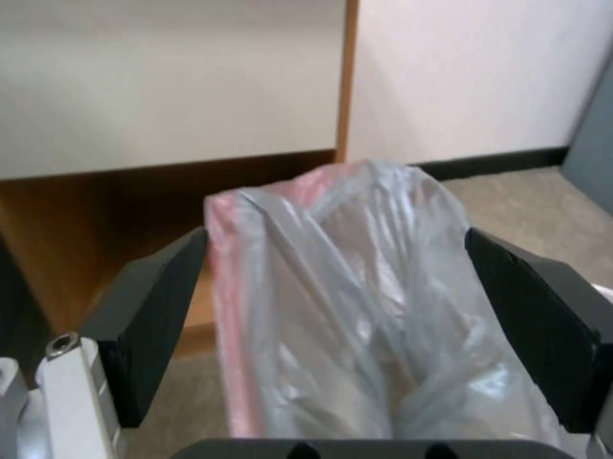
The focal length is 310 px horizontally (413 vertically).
camera-to-point [456, 58] distance: 71.4 cm.
front-most of point [189, 80], point [31, 275]: Point [189, 80].
point [156, 54] distance from point [31, 275]: 26.8 cm.
